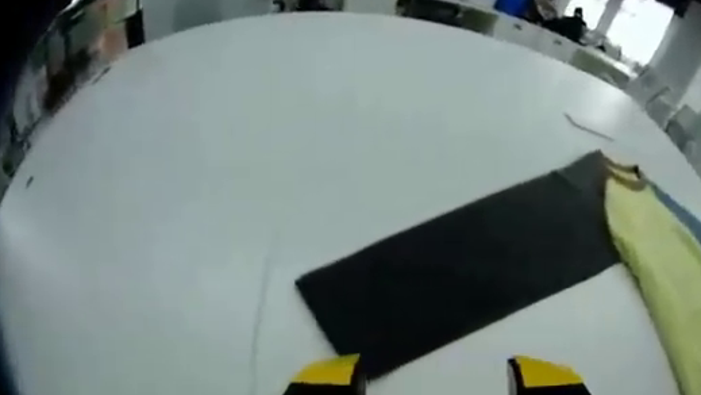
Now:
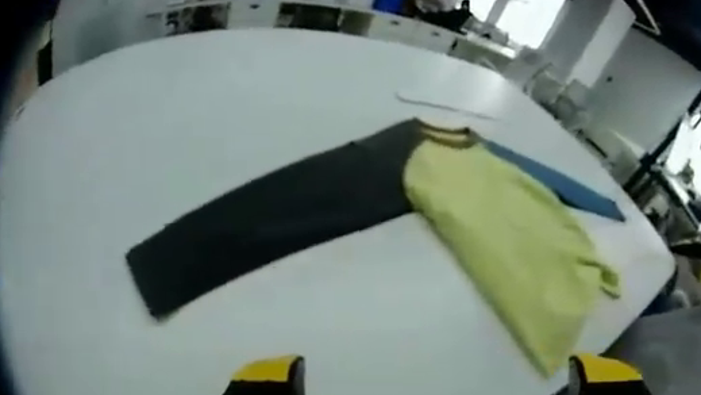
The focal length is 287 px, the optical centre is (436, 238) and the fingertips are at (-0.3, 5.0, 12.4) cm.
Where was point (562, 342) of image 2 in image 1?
out of view
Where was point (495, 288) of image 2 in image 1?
[676, 349]
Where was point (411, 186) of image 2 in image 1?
[616, 233]
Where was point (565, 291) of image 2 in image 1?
out of view
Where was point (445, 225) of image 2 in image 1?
[645, 281]
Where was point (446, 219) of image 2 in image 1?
[646, 275]
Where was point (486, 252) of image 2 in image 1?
[671, 311]
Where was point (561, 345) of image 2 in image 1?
out of view
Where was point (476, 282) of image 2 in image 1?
[662, 340]
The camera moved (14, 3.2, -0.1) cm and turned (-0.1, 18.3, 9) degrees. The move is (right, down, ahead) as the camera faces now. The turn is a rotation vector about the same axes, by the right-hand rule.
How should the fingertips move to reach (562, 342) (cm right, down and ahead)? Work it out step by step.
Same point in image 1: out of view, so can't triangulate
Estimated depth ~ 27.9 cm
Right of the camera ~ 13.9 cm
Down from the camera ~ 11.4 cm
From the fingertips = (right, down, depth) - fingertips = (13.9, 11.4, 27.9) - (-0.3, 5.0, 12.4) = (14.2, 6.4, 15.5) cm
Would closing now pinch that exact spot? no
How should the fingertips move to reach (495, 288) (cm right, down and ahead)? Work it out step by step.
Same point in image 1: (676, 349)
Lens distortion: too large to triangulate
Estimated depth ~ 29.2 cm
Right of the camera = (x - centre x) * depth / focal length = (495 - 436) * 29.2 / 287 = 6.0 cm
Down from the camera = (y - centre y) * depth / focal length = (288 - 238) * 29.2 / 287 = 5.1 cm
From the fingertips = (right, down, depth) - fingertips = (6.0, 5.1, 29.2) - (-0.3, 5.0, 12.4) = (6.3, 0.1, 16.8) cm
Would closing now pinch that exact spot? no
